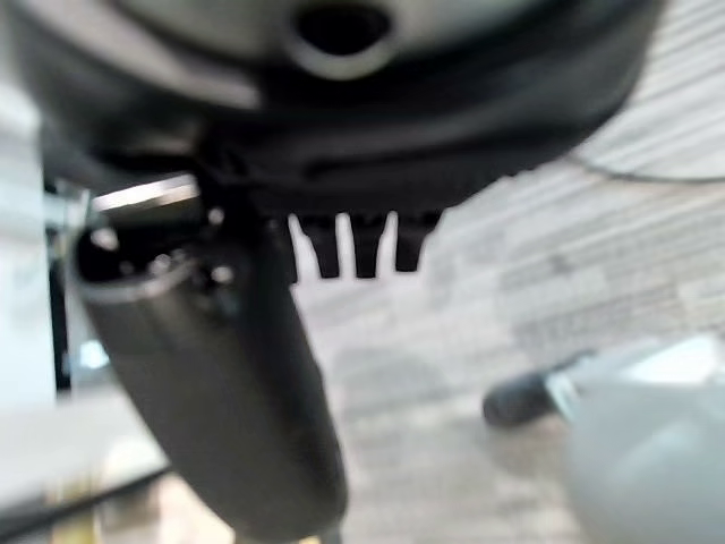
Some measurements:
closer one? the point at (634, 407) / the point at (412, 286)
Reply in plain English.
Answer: The point at (634, 407), I think.
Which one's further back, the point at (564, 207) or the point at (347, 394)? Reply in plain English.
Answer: That's the point at (347, 394).
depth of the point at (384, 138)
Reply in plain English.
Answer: It's roughly 61 mm from the lens.
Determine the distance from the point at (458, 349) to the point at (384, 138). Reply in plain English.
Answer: It comes to 552 mm.
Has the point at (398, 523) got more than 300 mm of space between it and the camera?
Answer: yep
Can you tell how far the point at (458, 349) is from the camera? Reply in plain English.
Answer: 572 mm, roughly.
